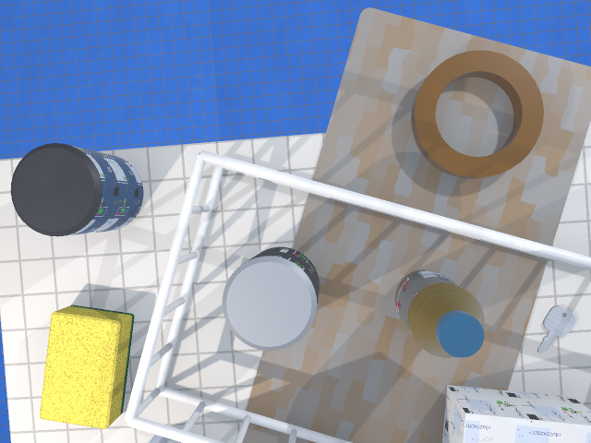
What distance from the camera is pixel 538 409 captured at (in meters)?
0.496

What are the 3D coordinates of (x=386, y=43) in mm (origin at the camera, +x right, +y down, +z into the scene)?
(85, -166, 541)

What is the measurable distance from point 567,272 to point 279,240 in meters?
0.271

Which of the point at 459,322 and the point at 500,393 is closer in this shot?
the point at 459,322

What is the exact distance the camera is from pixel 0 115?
1.195 metres

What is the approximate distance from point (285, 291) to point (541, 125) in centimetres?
27.2

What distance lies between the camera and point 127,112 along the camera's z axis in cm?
117.8

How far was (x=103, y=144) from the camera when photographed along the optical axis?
1183 mm

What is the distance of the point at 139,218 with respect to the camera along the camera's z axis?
0.562m

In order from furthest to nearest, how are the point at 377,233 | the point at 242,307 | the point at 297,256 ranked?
the point at 377,233 > the point at 297,256 > the point at 242,307

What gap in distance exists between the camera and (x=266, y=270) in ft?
1.460

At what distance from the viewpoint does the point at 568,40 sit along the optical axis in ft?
3.677

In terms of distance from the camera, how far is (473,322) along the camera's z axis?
1.276 feet

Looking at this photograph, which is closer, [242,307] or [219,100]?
[242,307]

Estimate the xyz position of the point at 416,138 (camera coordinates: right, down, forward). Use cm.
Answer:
(11.1, -7.6, 53.3)

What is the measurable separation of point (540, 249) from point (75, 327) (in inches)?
16.00

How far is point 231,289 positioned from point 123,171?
0.159 metres
